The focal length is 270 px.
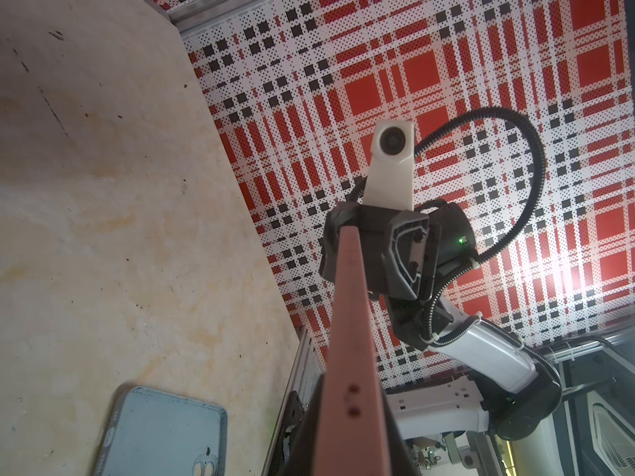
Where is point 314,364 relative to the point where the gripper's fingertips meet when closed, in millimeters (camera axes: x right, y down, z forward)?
(-14, 268, 635)

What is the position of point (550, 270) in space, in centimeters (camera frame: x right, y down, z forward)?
(62.1, 8.2, 64.8)

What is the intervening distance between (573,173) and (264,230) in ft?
2.56

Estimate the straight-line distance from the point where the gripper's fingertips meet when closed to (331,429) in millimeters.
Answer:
55

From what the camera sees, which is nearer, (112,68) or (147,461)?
(147,461)

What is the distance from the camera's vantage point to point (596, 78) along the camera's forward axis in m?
0.54

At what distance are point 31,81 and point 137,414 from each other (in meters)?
0.29

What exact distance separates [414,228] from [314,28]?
1.933 feet

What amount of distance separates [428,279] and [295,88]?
55.7 cm

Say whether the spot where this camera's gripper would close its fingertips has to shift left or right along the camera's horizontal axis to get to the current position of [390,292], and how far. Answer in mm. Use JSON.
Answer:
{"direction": "right", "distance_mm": 45}

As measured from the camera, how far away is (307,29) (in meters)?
0.60

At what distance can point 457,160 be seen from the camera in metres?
0.61

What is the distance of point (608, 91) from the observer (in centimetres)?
54.0

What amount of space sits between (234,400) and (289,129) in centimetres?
52.4

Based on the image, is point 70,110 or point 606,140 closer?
point 70,110

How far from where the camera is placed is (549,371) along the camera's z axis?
35.4 cm

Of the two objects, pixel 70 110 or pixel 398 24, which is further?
pixel 398 24

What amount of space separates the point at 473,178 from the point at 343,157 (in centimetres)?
32.3

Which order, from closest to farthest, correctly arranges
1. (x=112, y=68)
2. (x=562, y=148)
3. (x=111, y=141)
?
(x=111, y=141), (x=112, y=68), (x=562, y=148)

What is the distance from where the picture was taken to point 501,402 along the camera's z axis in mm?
384

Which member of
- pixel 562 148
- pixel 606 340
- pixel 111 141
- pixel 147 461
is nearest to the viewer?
pixel 147 461

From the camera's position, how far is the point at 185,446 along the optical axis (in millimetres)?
300

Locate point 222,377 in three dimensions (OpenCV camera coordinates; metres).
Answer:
(-0.127, 0.179, 0.388)

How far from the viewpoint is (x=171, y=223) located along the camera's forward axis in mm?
383

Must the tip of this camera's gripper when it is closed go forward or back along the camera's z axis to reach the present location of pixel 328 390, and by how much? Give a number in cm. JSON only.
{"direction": "back", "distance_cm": 4.4}

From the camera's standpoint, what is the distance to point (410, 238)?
204 millimetres

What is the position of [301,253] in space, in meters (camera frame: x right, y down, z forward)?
(-0.038, 0.038, 0.720)
